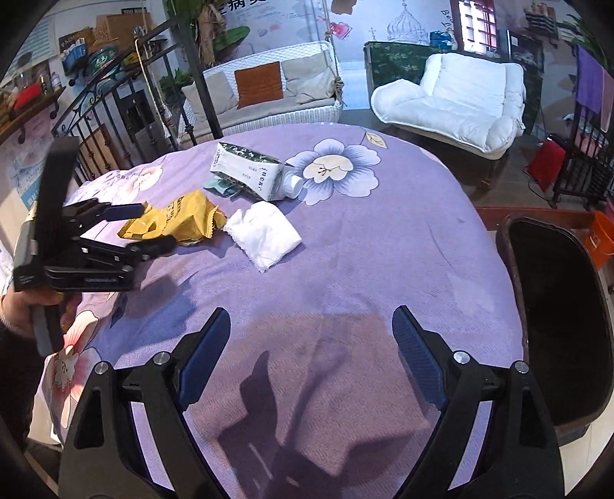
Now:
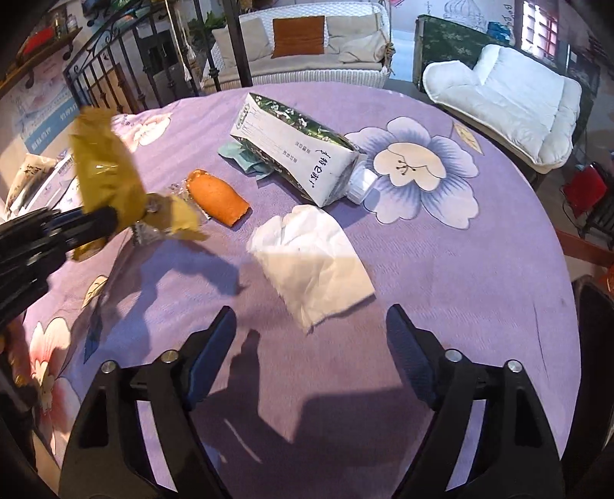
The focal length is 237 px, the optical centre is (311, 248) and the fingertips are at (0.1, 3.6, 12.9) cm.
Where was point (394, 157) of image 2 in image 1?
[317, 166]
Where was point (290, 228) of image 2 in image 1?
[248, 215]
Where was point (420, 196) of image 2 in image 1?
[333, 184]
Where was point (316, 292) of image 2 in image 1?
[266, 247]
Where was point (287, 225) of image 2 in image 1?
[246, 214]
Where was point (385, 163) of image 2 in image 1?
[310, 171]
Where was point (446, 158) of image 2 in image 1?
[354, 158]
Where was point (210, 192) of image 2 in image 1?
[199, 207]
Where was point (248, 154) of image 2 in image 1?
[223, 183]
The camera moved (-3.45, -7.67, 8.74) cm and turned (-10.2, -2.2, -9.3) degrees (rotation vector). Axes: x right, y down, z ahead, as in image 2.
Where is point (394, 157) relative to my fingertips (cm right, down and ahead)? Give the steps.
Match in image 1: (317, 166)
Lens distortion: too large to triangulate
Estimated depth ≈ 19.6 cm
Right of the camera ≈ 7.6 cm
Down from the camera ≈ -8.3 cm
Offset = (right, down, depth) - fingertips = (7.6, -8.3, 19.6) - (0.1, 3.6, 12.9) = (7.5, -11.9, 6.7) cm
Is that point where the fingertips would close? no
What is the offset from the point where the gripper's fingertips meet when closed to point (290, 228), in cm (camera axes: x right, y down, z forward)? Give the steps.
Match in image 1: (248, 215)
Lens distortion: small
Without the rotation = (248, 215) rotated by (10.2, 2.2, 9.3) degrees = (265, 162)
Shift in y = 162 - 228 = -66 px
Pixels from centre = 162 - 248 = -86 px
Depth = (focal length · move down - pixels from centre · move ahead) / shift = (237 · (-7.67) - (-86) · 8.74) / (-66) = (-1817.79 - (-751.64)) / (-66) = -1066.15 / (-66) = 16.2 cm
Right of the camera = (x - centre x) · depth / focal length = (290 - 311) · 16.2 / 237 = -1.4 cm
Down from the camera = (y - centre y) · depth / focal length = (228 - 248) · 16.2 / 237 = -1.4 cm
Offset = (right, down, depth) - fingertips = (-1.4, -1.4, 16.2) - (0.1, 3.6, 12.9) = (-1.5, -5.0, 3.3) cm
Is that point where the fingertips would close? no
